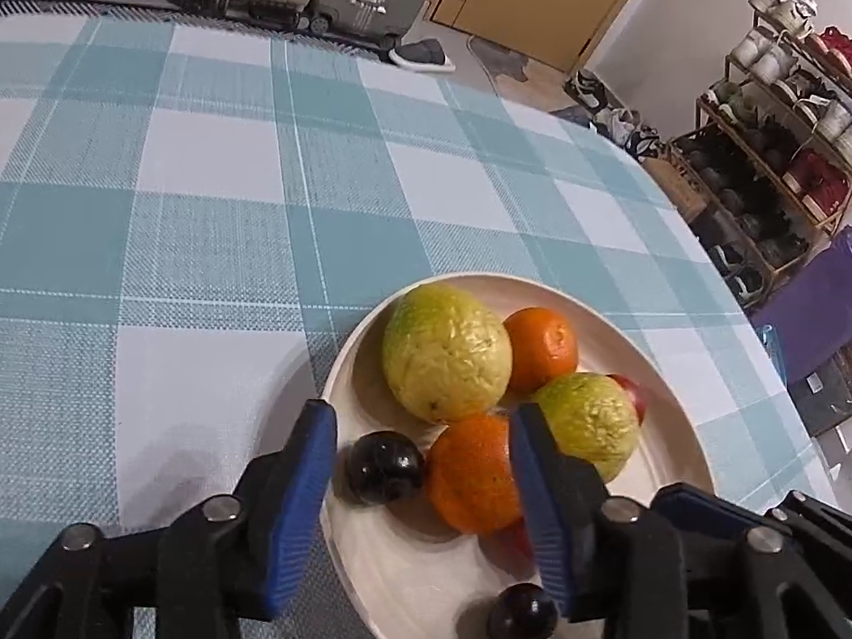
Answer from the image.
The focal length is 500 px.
Q1. From this photo, how wide is the large yellow-green fruit located at <448, 359>?
a: 2 cm b: 5 cm c: 8 cm d: 3 cm
A1. b

Q2. How far is the plate located at <421, 583> from me, looking through this camera?
a: 8 cm b: 27 cm c: 15 cm
A2. c

Q3. Depth estimate for the large yellow-green fruit located at <448, 359>, please.
a: 17 cm b: 31 cm c: 110 cm d: 58 cm
A3. a

